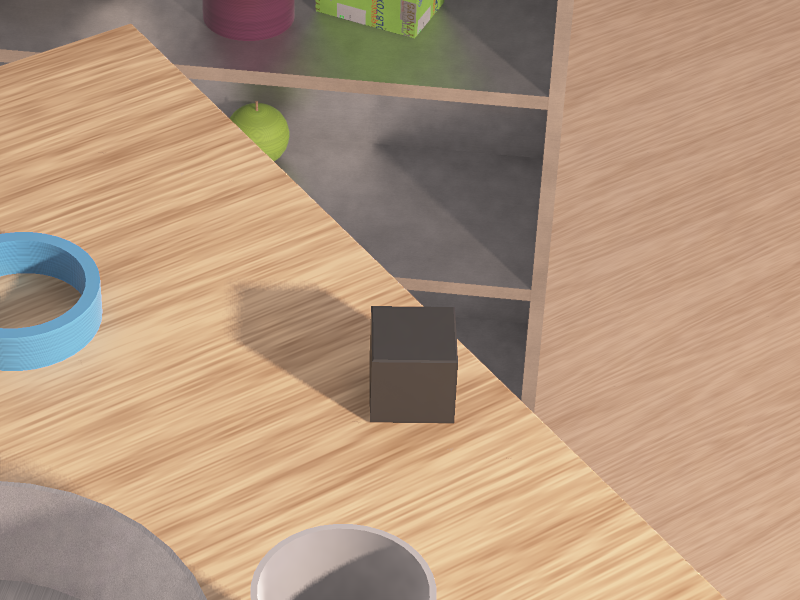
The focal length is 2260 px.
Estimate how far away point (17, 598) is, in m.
1.10
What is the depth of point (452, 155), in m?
2.22
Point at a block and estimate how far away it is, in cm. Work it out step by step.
Pixel: (413, 364)
Edge pixels: (413, 307), (413, 422)
Apparent size = 422 − 307 = 115 px
Actual size ≈ 6.1 cm
Distance from the camera = focal length × actual size ÷ apparent size = 2260 × 6.1 ÷ 115 = 119.9 cm
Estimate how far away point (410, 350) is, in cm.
118.4
